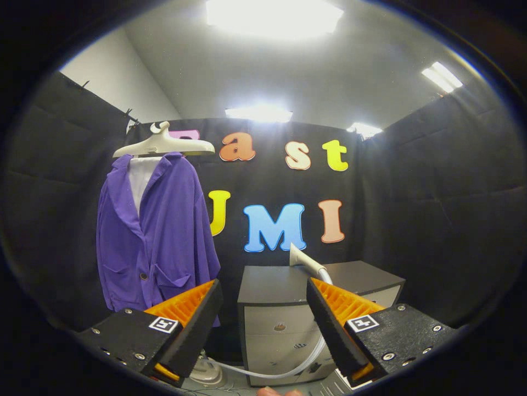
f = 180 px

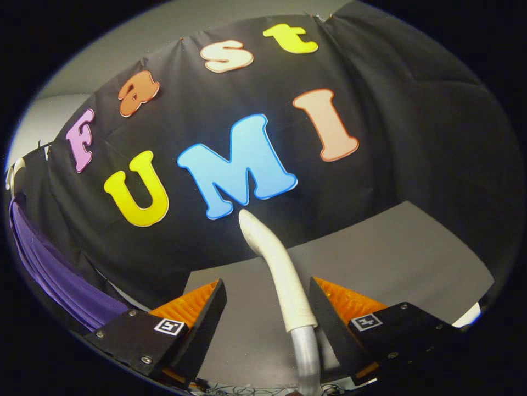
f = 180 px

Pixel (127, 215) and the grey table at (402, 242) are 88.4 cm apart.
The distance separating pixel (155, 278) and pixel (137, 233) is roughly 26.3 cm.
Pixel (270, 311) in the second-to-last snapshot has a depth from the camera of 36.6 cm.
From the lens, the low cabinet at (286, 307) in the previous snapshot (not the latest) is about 37.0 cm away.
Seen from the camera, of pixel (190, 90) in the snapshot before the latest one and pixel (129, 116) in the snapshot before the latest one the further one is pixel (190, 90) in the snapshot before the latest one.
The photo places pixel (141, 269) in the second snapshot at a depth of 62.5 cm.
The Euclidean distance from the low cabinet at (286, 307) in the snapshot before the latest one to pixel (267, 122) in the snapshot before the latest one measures 124.2 cm.
